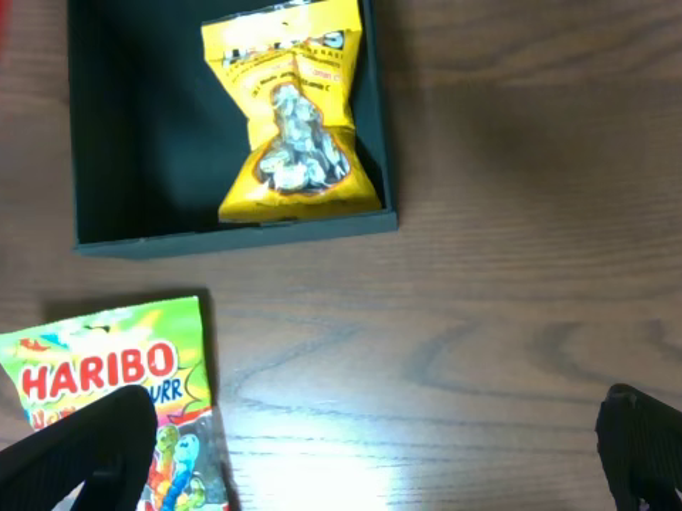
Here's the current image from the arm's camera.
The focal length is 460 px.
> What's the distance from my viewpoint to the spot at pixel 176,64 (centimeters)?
37.5 centimeters
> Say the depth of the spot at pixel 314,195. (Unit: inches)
12.2 inches
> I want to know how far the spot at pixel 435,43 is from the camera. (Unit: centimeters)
34.9 centimeters
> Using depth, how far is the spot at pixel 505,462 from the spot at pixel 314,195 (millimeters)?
230 millimeters
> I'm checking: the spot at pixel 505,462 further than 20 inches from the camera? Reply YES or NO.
NO
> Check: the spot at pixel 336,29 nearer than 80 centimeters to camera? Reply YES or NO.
YES
